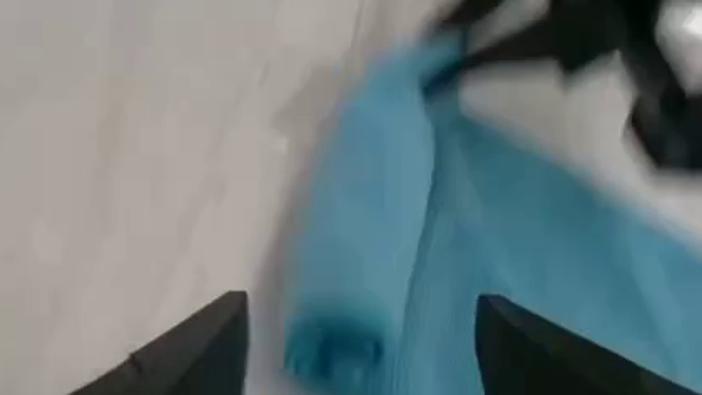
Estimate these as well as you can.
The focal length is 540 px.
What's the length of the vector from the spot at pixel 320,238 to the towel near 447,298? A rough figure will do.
Roughly 6 cm in a straight line.
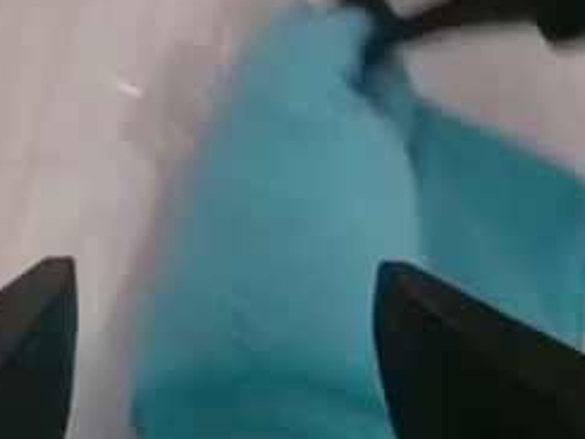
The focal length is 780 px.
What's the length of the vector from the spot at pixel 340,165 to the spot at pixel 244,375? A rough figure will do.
Roughly 6 cm in a straight line.
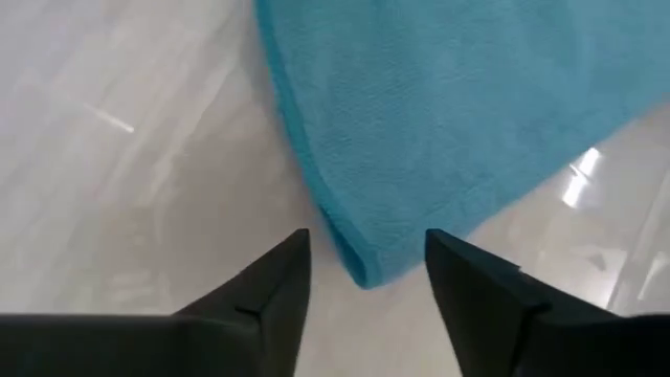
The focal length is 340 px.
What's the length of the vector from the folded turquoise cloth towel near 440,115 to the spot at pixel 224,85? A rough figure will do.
Roughly 9 cm in a straight line.
